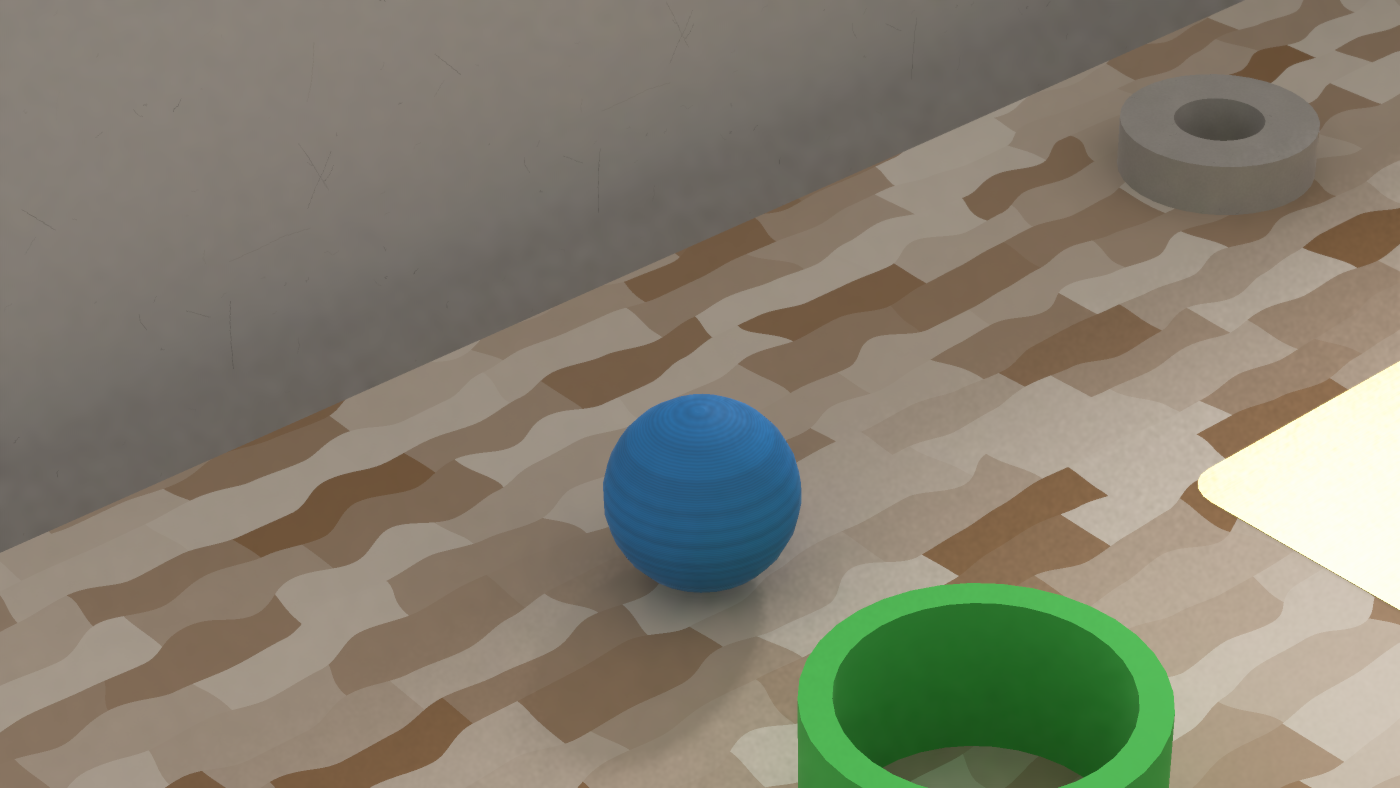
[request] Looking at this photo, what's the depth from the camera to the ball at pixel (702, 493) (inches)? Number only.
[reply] 32.1
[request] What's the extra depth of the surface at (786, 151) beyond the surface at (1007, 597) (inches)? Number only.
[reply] 14.0
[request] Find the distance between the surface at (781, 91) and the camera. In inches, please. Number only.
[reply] 43.5
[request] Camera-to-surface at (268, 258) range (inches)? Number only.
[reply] 38.5
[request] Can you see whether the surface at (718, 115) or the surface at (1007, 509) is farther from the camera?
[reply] surface at (718, 115)
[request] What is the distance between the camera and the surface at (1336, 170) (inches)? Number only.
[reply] 41.3
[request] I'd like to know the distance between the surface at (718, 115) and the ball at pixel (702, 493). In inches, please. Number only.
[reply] 12.0
